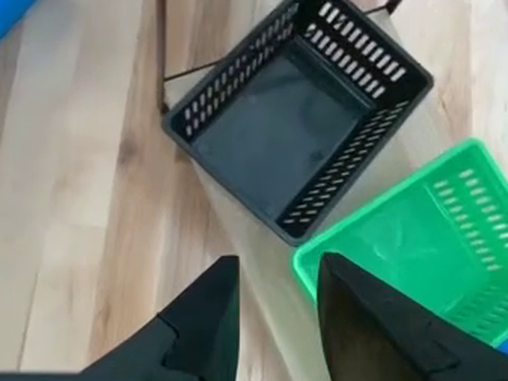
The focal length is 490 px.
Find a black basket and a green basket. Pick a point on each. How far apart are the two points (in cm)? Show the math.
Black basket: at (296, 109), depth ≈ 38.1 cm
Green basket: at (443, 237), depth ≈ 36.5 cm
Gap in the image plane ≈ 14.7 cm
Depth gap = 38.1 − 36.5 = 1.6 cm
Total distance = √(gap in the image plane² + depth gap²) = √(14.7² + 1.6²) = 14.8 cm
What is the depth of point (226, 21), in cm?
43.4
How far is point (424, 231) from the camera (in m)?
0.36
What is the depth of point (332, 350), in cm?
9.2
